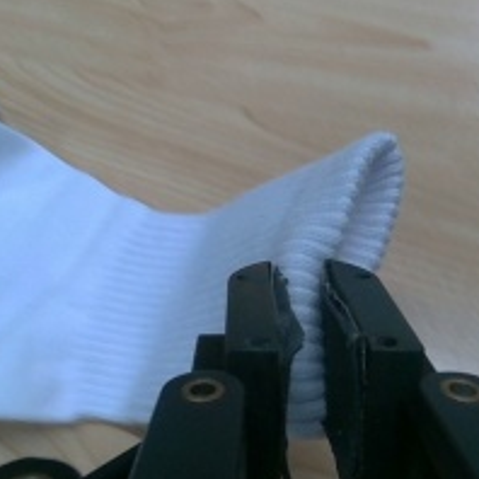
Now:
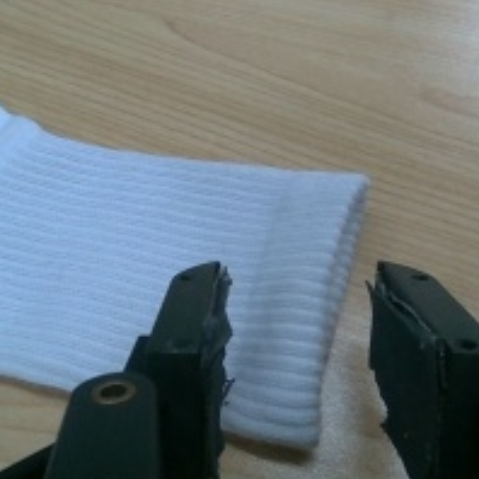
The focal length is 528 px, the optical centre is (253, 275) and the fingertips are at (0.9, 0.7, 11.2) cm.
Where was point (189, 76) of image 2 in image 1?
[270, 165]
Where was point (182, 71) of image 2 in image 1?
[263, 160]
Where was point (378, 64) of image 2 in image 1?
[446, 148]
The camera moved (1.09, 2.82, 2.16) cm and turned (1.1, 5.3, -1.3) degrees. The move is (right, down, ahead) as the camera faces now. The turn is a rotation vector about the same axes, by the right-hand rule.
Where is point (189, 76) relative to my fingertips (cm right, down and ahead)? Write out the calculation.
Match in image 1: (270, 165)
Lens distortion: small
Without the rotation = (270, 165) rotated by (-1.1, -5.3, 1.3) degrees = (224, 175)
Disparity in y = 175 - 76 = 99 px
Pixels from centre = 175 - 275 = -100 px
Depth = (focal length · move down - pixels from centre · move ahead) / disparity = (528 · 2.82 - (-100) · 2.16) / 99 = (1488.96 - (-216)) / 99 = 1704.96 / 99 = 17.2 cm
Right of the camera = (x - centre x) · depth / focal length = (189 - 253) · 17.2 / 528 = -2.1 cm
Down from the camera = (y - centre y) · depth / focal length = (76 - 275) · 17.2 / 528 = -6.5 cm
Offset = (right, down, depth) - fingertips = (-2.1, -6.5, 17.2) - (0.9, 0.7, 11.2) = (-3.0, -7.2, 6.0) cm
If I closed now, would that point be between the fingertips? no
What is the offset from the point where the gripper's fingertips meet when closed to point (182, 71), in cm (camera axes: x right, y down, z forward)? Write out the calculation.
Match in image 1: (263, 160)
Lens distortion: small
Without the rotation = (263, 160) rotated by (-1.1, -5.3, 1.3) degrees = (217, 170)
Disparity in y = 170 - 71 = 99 px
Pixels from centre = 170 - 275 = -105 px
Depth = (focal length · move down - pixels from centre · move ahead) / disparity = (528 · 2.82 - (-105) · 2.16) / 99 = (1488.96 - (-226.8)) / 99 = 1715.76 / 99 = 17.3 cm
Right of the camera = (x - centre x) · depth / focal length = (182 - 253) · 17.3 / 528 = -2.3 cm
Down from the camera = (y - centre y) · depth / focal length = (71 - 275) · 17.3 / 528 = -6.7 cm
Offset = (right, down, depth) - fingertips = (-2.3, -6.7, 17.3) - (0.9, 0.7, 11.2) = (-3.2, -7.4, 6.1) cm
If I closed now, would that point be between the fingertips? no
